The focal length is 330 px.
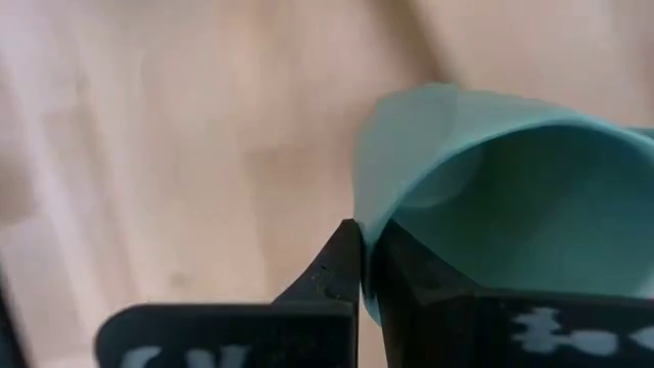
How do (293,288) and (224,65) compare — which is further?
(224,65)

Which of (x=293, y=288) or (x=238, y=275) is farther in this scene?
(x=238, y=275)

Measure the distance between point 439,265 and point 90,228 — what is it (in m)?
0.250

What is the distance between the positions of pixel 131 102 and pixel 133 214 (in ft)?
0.250

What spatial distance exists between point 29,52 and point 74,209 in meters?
0.104

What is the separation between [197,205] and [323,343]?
0.705 ft

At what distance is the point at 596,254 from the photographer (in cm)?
12.3

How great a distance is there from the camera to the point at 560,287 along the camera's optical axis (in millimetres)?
124

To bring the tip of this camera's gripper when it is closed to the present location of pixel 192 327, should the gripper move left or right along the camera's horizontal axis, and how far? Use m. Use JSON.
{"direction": "left", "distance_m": 0.025}

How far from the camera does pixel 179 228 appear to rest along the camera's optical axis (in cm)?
23.4

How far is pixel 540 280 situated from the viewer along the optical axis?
12.9 cm

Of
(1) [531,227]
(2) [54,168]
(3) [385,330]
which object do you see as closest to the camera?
(3) [385,330]

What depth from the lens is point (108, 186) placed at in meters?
0.227

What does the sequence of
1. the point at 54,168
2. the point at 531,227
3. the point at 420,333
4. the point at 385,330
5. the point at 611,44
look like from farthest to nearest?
the point at 54,168 > the point at 611,44 > the point at 531,227 > the point at 385,330 > the point at 420,333

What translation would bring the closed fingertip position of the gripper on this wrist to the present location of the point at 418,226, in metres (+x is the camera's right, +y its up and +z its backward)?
(0.034, -0.002, -0.054)

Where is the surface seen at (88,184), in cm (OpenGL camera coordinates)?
(-16.4, 0.0, -22.6)

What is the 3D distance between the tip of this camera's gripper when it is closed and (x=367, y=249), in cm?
1.9

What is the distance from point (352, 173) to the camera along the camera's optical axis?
0.747 ft

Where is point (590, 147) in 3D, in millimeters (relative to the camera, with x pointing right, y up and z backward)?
(98, 14, -123)

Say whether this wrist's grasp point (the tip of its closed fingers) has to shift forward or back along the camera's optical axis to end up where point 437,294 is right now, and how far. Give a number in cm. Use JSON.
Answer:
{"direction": "back", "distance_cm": 5.0}

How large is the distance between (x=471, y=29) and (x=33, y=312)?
0.356 metres

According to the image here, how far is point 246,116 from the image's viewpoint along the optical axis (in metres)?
0.220

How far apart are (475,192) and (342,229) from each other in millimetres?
101

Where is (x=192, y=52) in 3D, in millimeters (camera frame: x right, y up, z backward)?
(-86, 85, -211)

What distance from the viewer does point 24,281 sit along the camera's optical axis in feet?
0.782

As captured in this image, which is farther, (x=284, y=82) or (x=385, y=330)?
(x=284, y=82)

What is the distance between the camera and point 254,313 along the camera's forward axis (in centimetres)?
3.4
